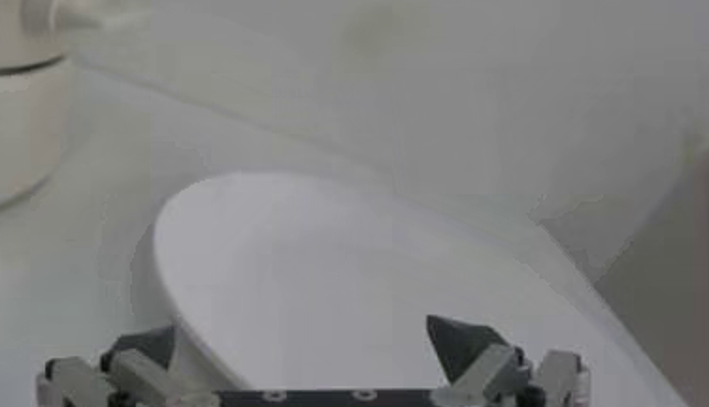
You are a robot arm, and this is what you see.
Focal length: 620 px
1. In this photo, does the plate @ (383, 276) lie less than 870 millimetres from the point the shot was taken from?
yes
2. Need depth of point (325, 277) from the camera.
427 millimetres
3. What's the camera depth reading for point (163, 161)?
512 millimetres
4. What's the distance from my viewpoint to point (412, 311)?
431 millimetres
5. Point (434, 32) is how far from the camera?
680 millimetres
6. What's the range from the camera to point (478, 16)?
679 millimetres
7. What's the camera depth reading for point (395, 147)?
721 millimetres
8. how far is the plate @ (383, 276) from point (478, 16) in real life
350 millimetres
